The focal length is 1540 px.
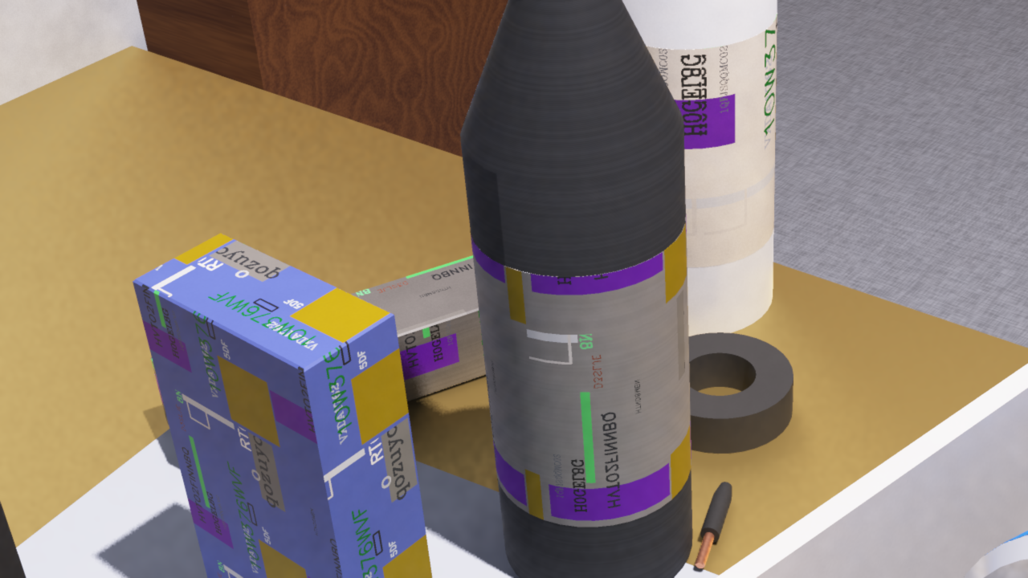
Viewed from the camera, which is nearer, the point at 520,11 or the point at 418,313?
the point at 520,11

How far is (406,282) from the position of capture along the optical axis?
72.7 cm

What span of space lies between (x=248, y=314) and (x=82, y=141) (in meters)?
0.52

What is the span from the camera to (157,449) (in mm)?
696

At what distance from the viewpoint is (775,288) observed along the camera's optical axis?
0.77 metres

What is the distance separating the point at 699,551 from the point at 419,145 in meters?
0.40

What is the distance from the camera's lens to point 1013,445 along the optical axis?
1.370ft

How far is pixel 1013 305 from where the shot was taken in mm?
1891

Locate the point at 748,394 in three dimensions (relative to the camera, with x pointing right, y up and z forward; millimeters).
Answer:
(102, -46, 666)

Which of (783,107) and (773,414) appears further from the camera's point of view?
(783,107)

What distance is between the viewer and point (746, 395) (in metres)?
0.67

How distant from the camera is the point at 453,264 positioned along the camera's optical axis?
737mm

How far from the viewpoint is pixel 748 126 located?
68.5cm

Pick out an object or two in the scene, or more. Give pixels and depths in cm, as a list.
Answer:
- plug (714, 521): 61.5 cm

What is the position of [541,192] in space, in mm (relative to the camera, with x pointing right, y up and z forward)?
(9, 31, 495)

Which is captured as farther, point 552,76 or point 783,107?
point 783,107

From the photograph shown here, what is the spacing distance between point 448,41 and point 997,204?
2.546ft
